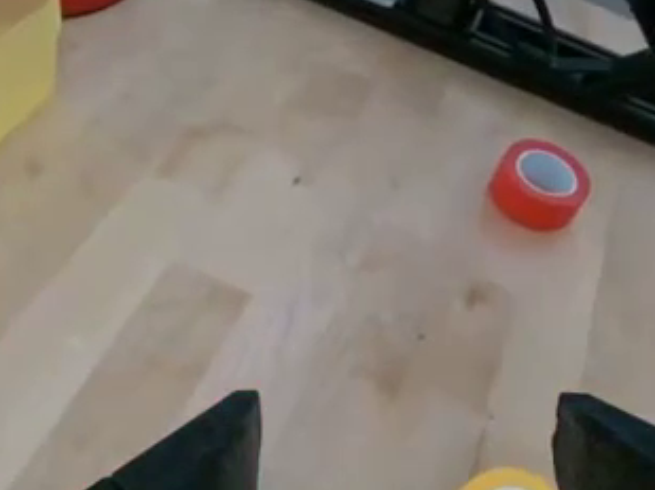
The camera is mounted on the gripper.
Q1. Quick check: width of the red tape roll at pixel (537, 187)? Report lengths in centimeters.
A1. 6.0 centimeters

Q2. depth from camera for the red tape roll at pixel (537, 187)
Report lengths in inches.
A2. 17.3 inches

